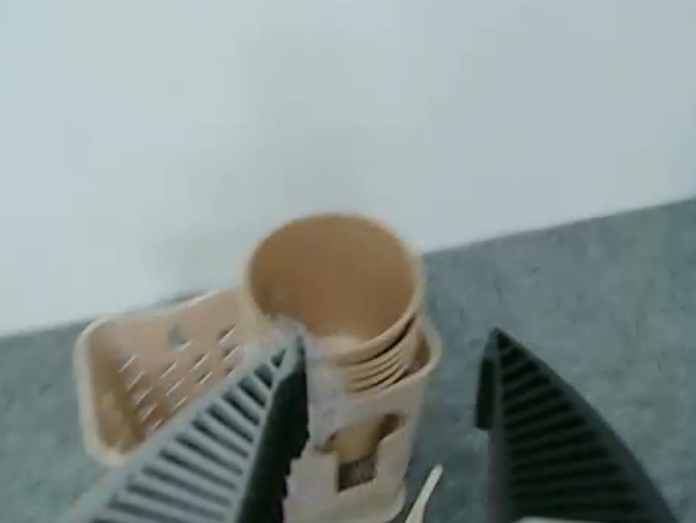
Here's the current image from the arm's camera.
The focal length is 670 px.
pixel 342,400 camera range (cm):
30
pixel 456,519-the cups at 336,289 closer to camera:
cups at 336,289
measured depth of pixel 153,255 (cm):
49
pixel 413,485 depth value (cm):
40
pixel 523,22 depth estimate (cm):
44
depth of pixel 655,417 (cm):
44
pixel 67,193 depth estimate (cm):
44
